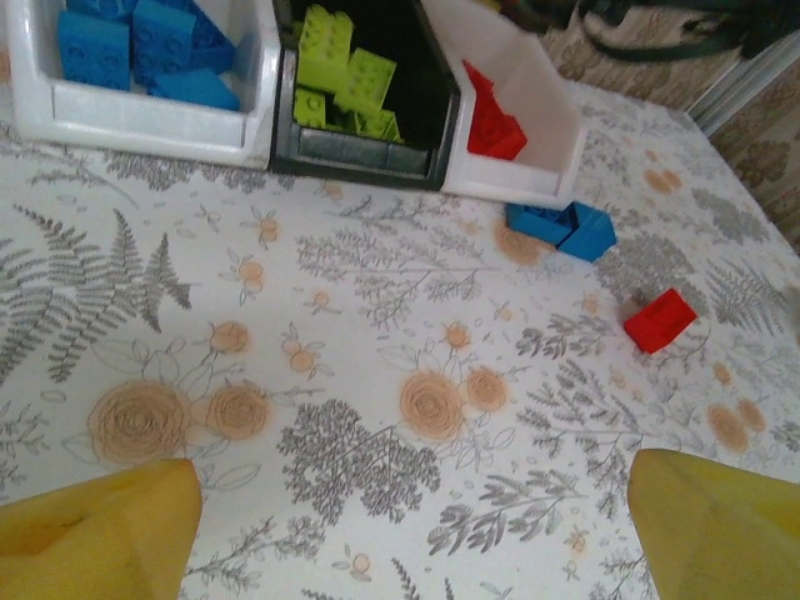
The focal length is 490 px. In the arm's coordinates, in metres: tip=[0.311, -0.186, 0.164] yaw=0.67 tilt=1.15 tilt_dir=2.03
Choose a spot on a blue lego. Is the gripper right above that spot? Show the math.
Blue lego: at (93, 44)
Going straight down, the gripper lands at: (266, 581)
Gap right in the picture ≈ -0.141 m
Gap up in the picture ≈ 0.231 m
Picture right, in the arm's axes = (cos(yaw), sin(yaw)) = (cos(0.67), sin(0.67)) = (0.784, 0.621)
Picture up, in the arm's axes = (-sin(yaw), cos(yaw)) = (-0.621, 0.784)
Move = gap right * picture right + gap up * picture up = -0.141 * (0.784, 0.621) + 0.231 * (-0.621, 0.784) = (-0.254, 0.094) m
Goal = tip + move = (0.311, -0.186) + (-0.254, 0.094) = (0.057, -0.092) m
Distance to move = sqrt((-0.254)^2 + 0.094^2) = 0.271 m
Lined up (within 0.02 m)? 0.271 >= 0.02, so no
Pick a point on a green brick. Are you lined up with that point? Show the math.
Green brick: at (363, 93)
Going straight down, the gripper lands at: (266, 581)
Gap right in the picture ≈ 0.007 m
Gap up in the picture ≈ 0.286 m
Picture right, in the arm's axes = (cos(yaw), sin(yaw)) = (cos(0.67), sin(0.67)) = (0.784, 0.621)
Picture up, in the arm's axes = (-sin(yaw), cos(yaw)) = (-0.621, 0.784)
Move = gap right * picture right + gap up * picture up = 0.007 * (0.784, 0.621) + 0.286 * (-0.621, 0.784) = (-0.172, 0.229) m
Goal = tip + move = (0.311, -0.186) + (-0.172, 0.229) = (0.139, 0.043) m
Distance to move = sqrt((-0.172)^2 + 0.229^2) = 0.286 m
Lined up (within 0.02 m)? 0.286 >= 0.02, so no
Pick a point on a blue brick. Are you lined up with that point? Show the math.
Blue brick: at (163, 28)
Going straight down, the gripper lands at: (266, 581)
Gap right in the picture ≈ -0.117 m
Gap up in the picture ≈ 0.269 m
Picture right, in the arm's axes = (cos(yaw), sin(yaw)) = (cos(0.67), sin(0.67)) = (0.784, 0.621)
Picture up, in the arm's axes = (-sin(yaw), cos(yaw)) = (-0.621, 0.784)
Move = gap right * picture right + gap up * picture up = -0.117 * (0.784, 0.621) + 0.269 * (-0.621, 0.784) = (-0.259, 0.138) m
Goal = tip + move = (0.311, -0.186) + (-0.259, 0.138) = (0.052, -0.048) m
Distance to move = sqrt((-0.259)^2 + 0.138^2) = 0.293 m
Lined up (within 0.02 m)? 0.293 >= 0.02, so no
